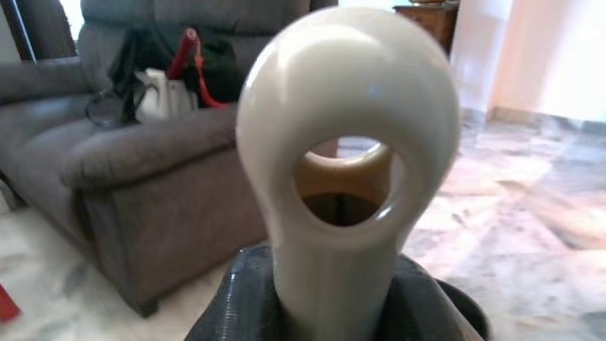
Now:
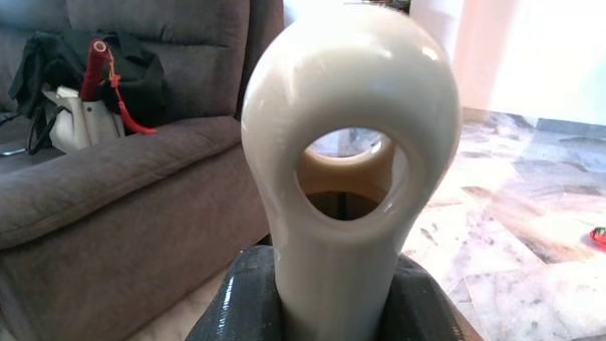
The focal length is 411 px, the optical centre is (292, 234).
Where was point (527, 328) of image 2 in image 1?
[544, 301]
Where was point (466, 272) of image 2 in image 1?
[491, 252]
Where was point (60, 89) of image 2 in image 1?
[149, 71]
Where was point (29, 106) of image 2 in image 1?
[123, 85]
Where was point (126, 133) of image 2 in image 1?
[200, 107]
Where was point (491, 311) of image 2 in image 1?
[511, 285]
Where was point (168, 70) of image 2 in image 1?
[238, 56]
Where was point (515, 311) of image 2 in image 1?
[534, 286]
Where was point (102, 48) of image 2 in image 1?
[193, 35]
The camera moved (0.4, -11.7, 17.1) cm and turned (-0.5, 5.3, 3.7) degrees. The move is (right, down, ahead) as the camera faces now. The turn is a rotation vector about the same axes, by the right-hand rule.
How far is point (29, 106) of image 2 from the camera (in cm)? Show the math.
Same point in image 1: (123, 85)
Lens distortion: small
Without the rotation = (123, 85) rotated by (0.5, -5.3, -3.7) degrees = (66, 87)
Disparity in x = 66 − 29 = 37 px
Pixels from centre = 66 − 292 = -226 px
Depth = (focal length × move right − pixels from centre × move ahead) / disparity = (411 × 0.4 − (-226) × 17.1) / 37 = (164.4 − (-3864.6)) / 37 = 4029 / 37 = 108.9 cm
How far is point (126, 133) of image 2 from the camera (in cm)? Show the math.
Same point in image 1: (200, 107)
Lens distortion: small
Without the rotation = (200, 107) rotated by (0.5, -5.3, -3.7) degrees = (150, 107)
Disparity in y = 107 − 133 = -26 px
Pixels from centre = 107 − 234 = -127 px
Depth = (focal length × move down − pixels from centre × move ahead) / disparity = (411 × (-11.7) − (-127) × 17.1) / (-26) = (-4808.7 − (-2171.7)) / (-26) = -2637 / (-26) = 101.4 cm
